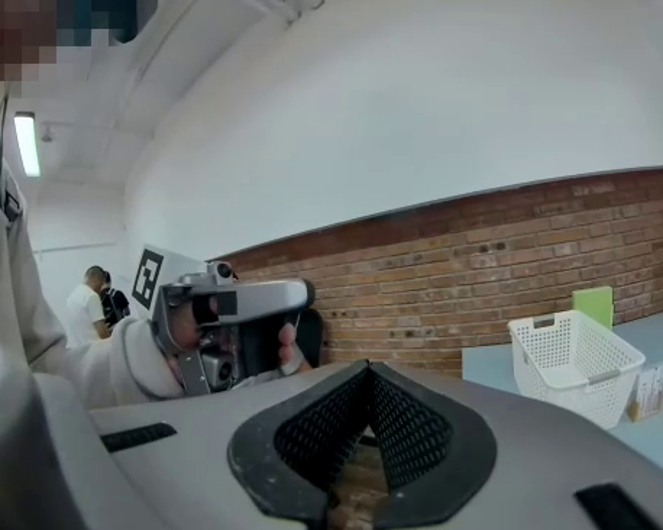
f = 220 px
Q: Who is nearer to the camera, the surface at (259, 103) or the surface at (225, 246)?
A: The surface at (259, 103) sits closer.
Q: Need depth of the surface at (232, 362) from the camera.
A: 0.200 m or so.
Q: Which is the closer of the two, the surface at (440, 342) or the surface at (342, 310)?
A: The surface at (440, 342) sits closer.
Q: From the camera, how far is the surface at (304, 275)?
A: I'd estimate 1.294 m.
